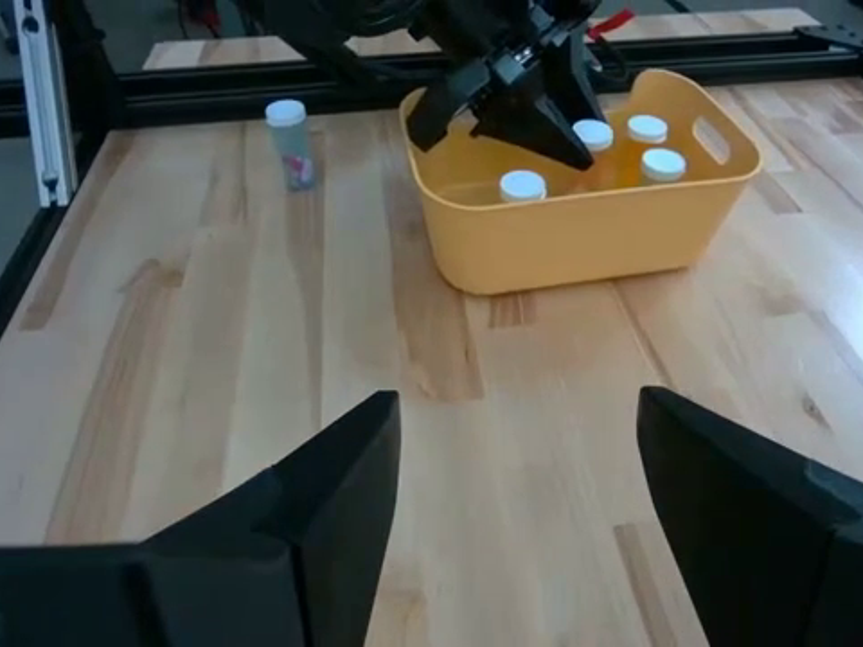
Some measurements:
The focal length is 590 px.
To push the ribbed white cap located at 286,114 out of the shot without it ever being centred, should the camera turn right or left?
Answer: Right.
Measured horizontally, which is nearer the left border of the photo: the bottle located at 662,162 or the ribbed white cap located at 286,114?
Answer: The ribbed white cap.
Left or right: which direction should I push the yellow bin located at 570,239 to close its gap with the photo's centre line?
Answer: Left.
As seen from the camera, a string stretched from the gripper to the bottle located at 662,162 would run in which direction, left or right?
Answer: Right.
